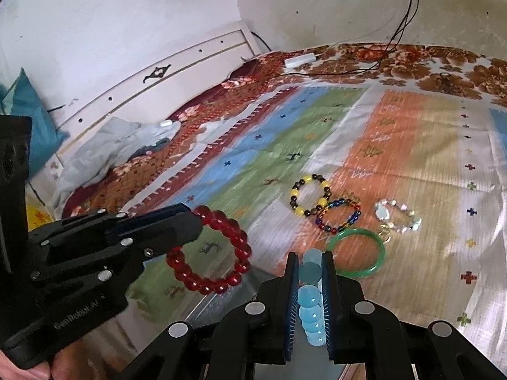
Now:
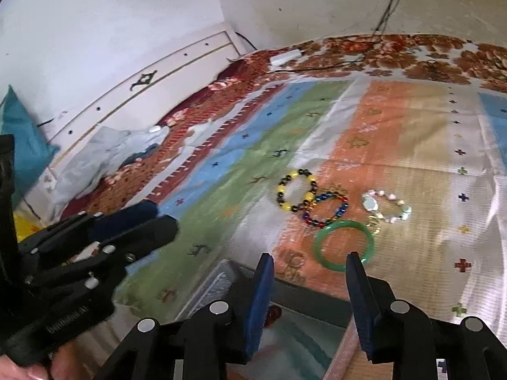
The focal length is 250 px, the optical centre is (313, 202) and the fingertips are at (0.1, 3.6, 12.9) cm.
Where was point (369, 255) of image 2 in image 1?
[380, 263]
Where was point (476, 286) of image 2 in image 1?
[480, 298]
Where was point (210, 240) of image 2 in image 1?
[221, 240]
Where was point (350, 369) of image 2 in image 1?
[357, 374]
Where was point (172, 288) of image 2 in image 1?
[181, 285]
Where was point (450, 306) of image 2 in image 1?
[456, 316]
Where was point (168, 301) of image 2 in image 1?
[176, 298]
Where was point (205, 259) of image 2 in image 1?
[215, 258]
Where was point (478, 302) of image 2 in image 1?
[482, 314]
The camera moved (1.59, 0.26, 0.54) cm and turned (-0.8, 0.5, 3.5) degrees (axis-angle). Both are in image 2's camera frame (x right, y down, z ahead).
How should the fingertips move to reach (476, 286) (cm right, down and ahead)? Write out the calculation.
Same point in image 1: (480, 298)
Lens distortion: too large to triangulate
Depth ≈ 21.2 cm
Right of the camera ≈ 17.2 cm
Down from the camera ≈ 8.9 cm
From the fingertips = (right, down, depth) - fingertips = (17.2, 8.9, 21.2) - (0.1, 3.6, 12.9) = (17.1, 5.3, 8.3) cm
Between the fingers? no
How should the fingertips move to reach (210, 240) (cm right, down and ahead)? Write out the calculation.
Same point in image 1: (221, 240)
Lens distortion: too large to triangulate
Depth ≈ 33.3 cm
Right of the camera ≈ -14.8 cm
Down from the camera ≈ 5.6 cm
From the fingertips = (right, down, depth) - fingertips = (-14.8, 5.6, 33.3) - (0.1, 3.6, 12.9) = (-14.9, 2.0, 20.4) cm
Between the fingers? no
